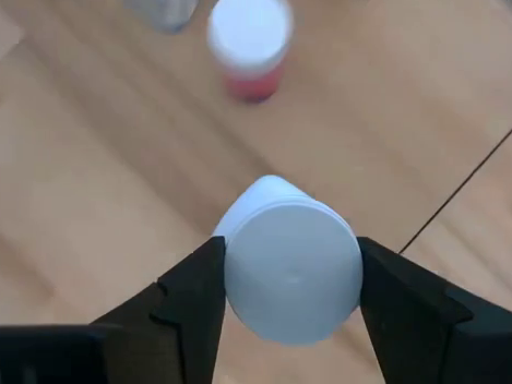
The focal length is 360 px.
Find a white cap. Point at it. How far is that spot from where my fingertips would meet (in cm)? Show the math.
Where the fingertips would meet: pixel (295, 249), depth: about 10.9 cm
White cap: pixel (249, 27), depth: about 16.8 cm
Forward = object depth - fingertip depth = 16.8 - 10.9 = 5.9 cm
Right of the fingertips: about -1.6 cm
Down from the fingertips: about -9.6 cm
Straight-line distance = sqrt(forward^2 + right^2 + down^2) = sqrt(5.9^2 + (-1.6)^2 + (-9.6)^2) = 11.4 cm
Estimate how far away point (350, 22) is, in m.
0.248
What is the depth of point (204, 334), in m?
0.076
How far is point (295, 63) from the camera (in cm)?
24.7
